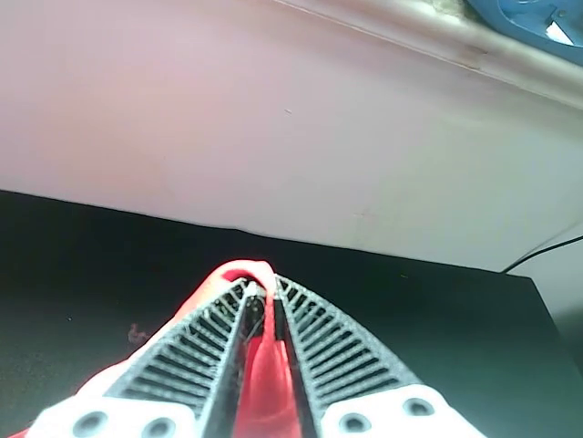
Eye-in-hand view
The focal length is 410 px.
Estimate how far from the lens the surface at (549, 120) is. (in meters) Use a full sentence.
The estimated depth of the surface at (549, 120) from the camera is 0.361 m.
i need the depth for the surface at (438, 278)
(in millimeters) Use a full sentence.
The depth of the surface at (438, 278) is 497 mm.
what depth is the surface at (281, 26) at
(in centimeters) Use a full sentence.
The distance from the camera to the surface at (281, 26) is 28.3 cm.
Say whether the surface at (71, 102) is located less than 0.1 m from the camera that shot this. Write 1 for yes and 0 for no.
0
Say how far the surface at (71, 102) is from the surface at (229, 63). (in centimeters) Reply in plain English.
Straight-line distance, the surface at (71, 102) to the surface at (229, 63): 13.1 cm.
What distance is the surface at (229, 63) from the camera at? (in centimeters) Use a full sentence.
The depth of the surface at (229, 63) is 30.4 cm.
